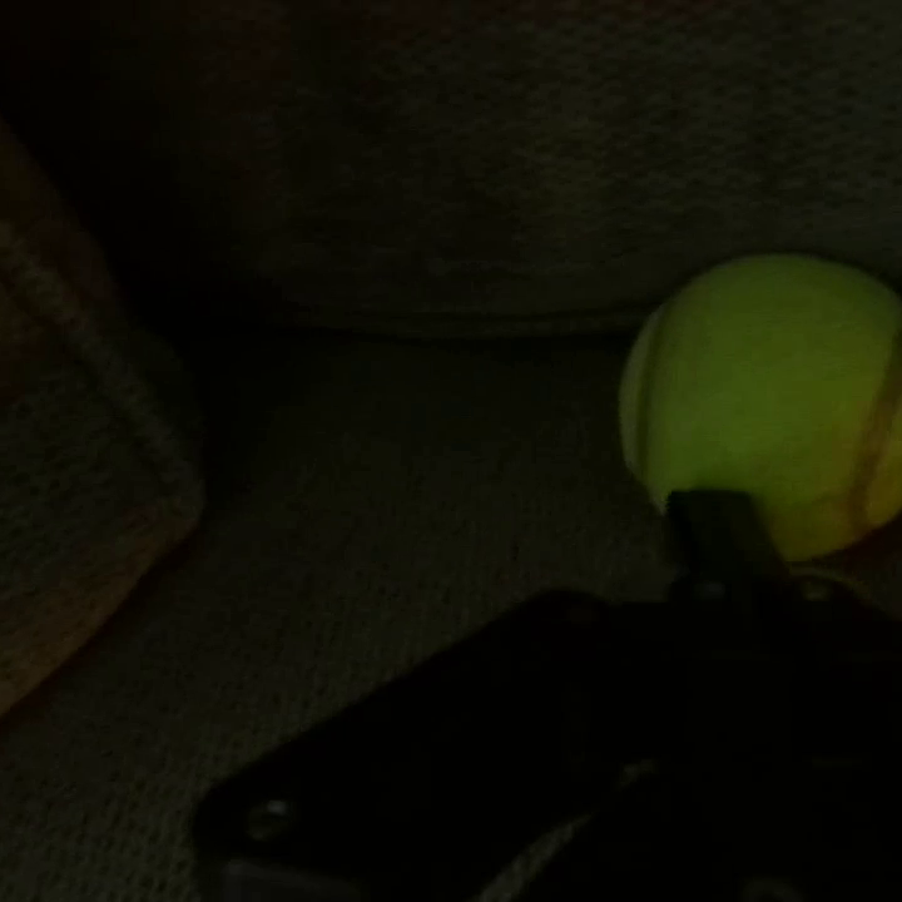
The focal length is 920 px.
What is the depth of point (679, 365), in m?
0.17
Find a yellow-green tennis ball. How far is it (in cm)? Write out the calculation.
Location: (781, 387)
Edges: (748, 493), (835, 263)
Apparent size = √((835 - 748)² + (493 - 263)²) = 246 px
Real size ≈ 4.5 cm
Depth = focal length × real size / apparent size = 920 × 4.5 / 246 = 16.8 cm
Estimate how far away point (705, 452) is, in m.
0.16
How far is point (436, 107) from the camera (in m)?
0.17
